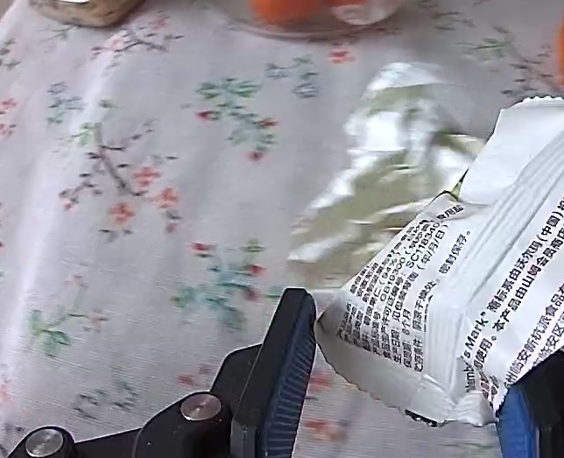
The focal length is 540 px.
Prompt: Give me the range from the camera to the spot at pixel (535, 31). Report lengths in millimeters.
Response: Maybe 262 mm.

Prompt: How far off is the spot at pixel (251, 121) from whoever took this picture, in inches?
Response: Around 9.2 in.

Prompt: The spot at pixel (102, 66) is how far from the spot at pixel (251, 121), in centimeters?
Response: 9.4 cm

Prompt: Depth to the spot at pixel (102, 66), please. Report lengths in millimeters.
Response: 263 mm or so.

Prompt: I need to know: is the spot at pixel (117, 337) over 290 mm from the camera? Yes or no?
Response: No

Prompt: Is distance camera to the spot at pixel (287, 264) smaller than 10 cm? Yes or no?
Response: No

